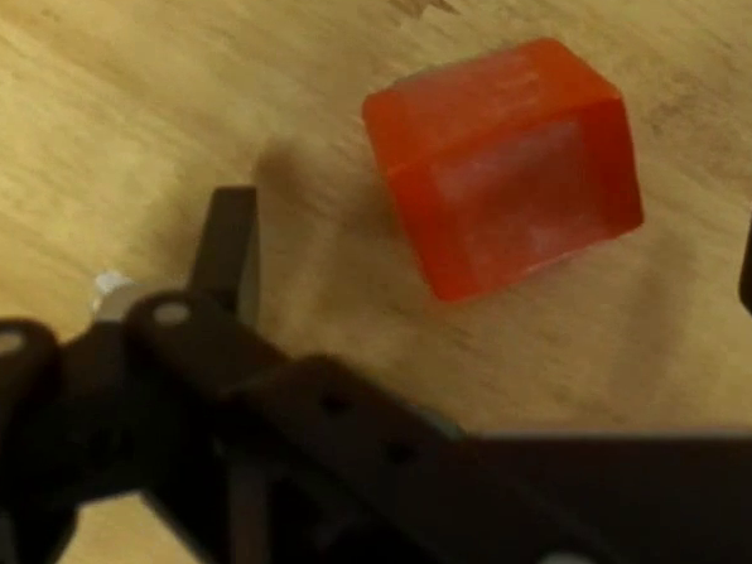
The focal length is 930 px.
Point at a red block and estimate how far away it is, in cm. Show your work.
Position in the image: (502, 144)
Opposite edges: (396, 206), (625, 112)
Apparent size = √((625 - 396)² + (206 - 112)²) = 248 px
Physical size ≈ 4.0 cm
Depth = focal length · physical size / apparent size = 930 · 4.0 / 248 = 15.0 cm
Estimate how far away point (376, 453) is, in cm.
8.4
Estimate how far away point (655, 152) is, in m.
0.18
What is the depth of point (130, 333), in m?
0.11
